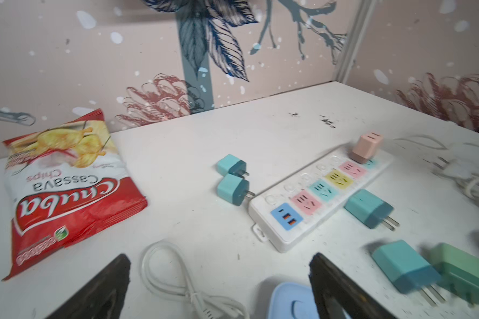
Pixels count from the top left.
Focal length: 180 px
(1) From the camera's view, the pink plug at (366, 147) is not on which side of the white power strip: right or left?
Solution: left
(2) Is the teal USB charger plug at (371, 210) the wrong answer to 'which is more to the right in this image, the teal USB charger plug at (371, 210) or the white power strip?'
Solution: no
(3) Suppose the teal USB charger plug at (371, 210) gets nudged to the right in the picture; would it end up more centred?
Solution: no
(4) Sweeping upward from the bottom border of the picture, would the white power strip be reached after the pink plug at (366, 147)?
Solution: no
